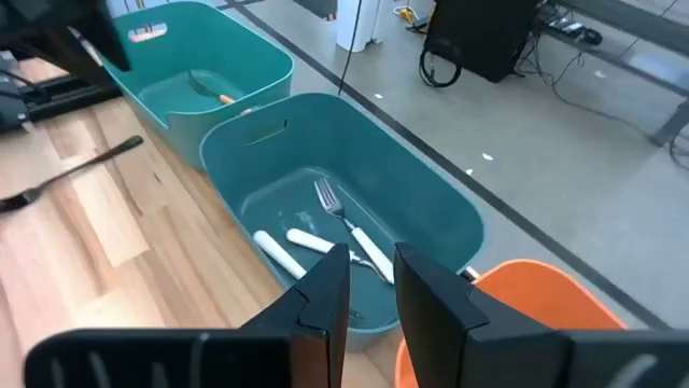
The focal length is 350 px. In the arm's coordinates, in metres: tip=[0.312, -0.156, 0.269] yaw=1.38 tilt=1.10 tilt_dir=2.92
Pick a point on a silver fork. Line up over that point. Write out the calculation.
Silver fork: at (331, 204)
Going straight down, the gripper lands: below the picture
Offset right in the picture ≈ -0.008 m
Offset up in the picture ≈ 0.246 m
Picture right, in the arm's axes = (cos(yaw), sin(yaw)) = (cos(1.38), sin(1.38)) = (0.190, 0.982)
Picture up, in the arm's axes = (-sin(yaw), cos(yaw)) = (-0.982, 0.190)
Move = offset right × picture right + offset up × picture up = -0.008 × (0.190, 0.982) + 0.246 × (-0.982, 0.190) = (-0.243, 0.039) m
New position = tip + move = (0.312, -0.156) + (-0.243, 0.039) = (0.069, -0.117) m
Length of the move = √((-0.243)² + 0.039²) = 0.246 m
Lined up already (within 0.02 m)? 0.246 ≥ 0.02, so no
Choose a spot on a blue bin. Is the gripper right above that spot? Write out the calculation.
Blue bin: at (307, 139)
Going straight down, the gripper lands: below the picture
Offset right in the picture ≈ -0.045 m
Offset up in the picture ≈ 0.310 m
Picture right, in the arm's axes = (cos(yaw), sin(yaw)) = (cos(1.38), sin(1.38)) = (0.190, 0.982)
Picture up, in the arm's axes = (-sin(yaw), cos(yaw)) = (-0.982, 0.190)
Move = offset right × picture right + offset up × picture up = -0.045 × (0.190, 0.982) + 0.310 × (-0.982, 0.190) = (-0.313, 0.015) m
New position = tip + move = (0.312, -0.156) + (-0.313, 0.015) = (-0.001, -0.141) m
Length of the move = √((-0.313)² + 0.015²) = 0.313 m
Lined up (within 0.02 m)? 0.313 ≥ 0.02, so no
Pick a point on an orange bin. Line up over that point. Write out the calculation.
Orange bin: at (530, 285)
Going straight down, the gripper lands: below the picture
Offset right in the picture ≈ 0.174 m
Offset up in the picture ≈ 0.093 m
Picture right, in the arm's axes = (cos(yaw), sin(yaw)) = (cos(1.38), sin(1.38)) = (0.190, 0.982)
Picture up, in the arm's axes = (-sin(yaw), cos(yaw)) = (-0.982, 0.190)
Move = offset right × picture right + offset up × picture up = 0.174 × (0.190, 0.982) + 0.093 × (-0.982, 0.190) = (-0.058, 0.189) m
New position = tip + move = (0.312, -0.156) + (-0.058, 0.189) = (0.254, 0.033) m
Length of the move = √((-0.058)² + 0.189²) = 0.198 m
Lined up already (within 0.02 m)? 0.198 ≥ 0.02, so no
